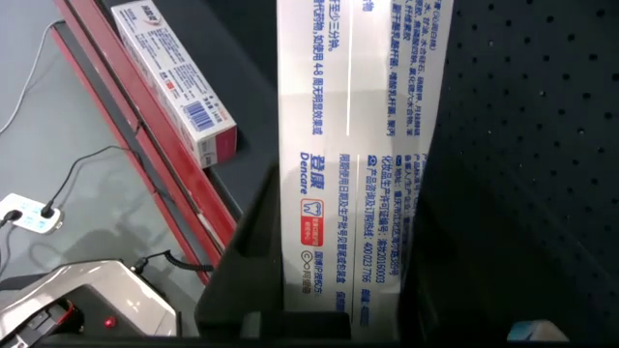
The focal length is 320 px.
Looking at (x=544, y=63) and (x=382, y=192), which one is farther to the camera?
(x=544, y=63)

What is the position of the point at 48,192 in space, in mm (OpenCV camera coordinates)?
(-947, 72, 1138)

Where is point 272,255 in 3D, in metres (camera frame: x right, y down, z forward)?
(-0.009, 0.021, 0.081)

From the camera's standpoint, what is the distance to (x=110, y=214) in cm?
112.7

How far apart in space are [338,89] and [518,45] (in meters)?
0.335

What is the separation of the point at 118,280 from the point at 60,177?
61.8cm

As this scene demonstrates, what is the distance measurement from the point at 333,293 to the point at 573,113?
35.0 centimetres

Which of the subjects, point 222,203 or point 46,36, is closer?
point 222,203

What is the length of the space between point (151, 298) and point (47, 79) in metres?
1.107

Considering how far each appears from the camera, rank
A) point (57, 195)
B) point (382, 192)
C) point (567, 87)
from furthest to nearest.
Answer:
point (57, 195) > point (567, 87) > point (382, 192)

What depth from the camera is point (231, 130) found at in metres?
0.326

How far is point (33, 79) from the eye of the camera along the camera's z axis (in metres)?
1.278

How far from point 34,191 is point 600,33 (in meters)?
1.525

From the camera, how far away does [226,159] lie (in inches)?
14.33

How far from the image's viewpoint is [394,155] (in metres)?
0.071

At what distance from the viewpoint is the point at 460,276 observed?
0.248ft

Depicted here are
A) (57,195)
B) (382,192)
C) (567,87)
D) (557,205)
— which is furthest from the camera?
(57,195)

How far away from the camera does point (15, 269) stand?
41.24 inches

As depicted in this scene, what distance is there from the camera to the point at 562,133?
32.3 centimetres

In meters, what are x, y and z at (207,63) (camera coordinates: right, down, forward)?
(-0.130, -0.140, 0.402)

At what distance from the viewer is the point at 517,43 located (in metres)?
0.313

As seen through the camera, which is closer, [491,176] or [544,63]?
[544,63]

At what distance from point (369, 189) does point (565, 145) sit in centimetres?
35.8
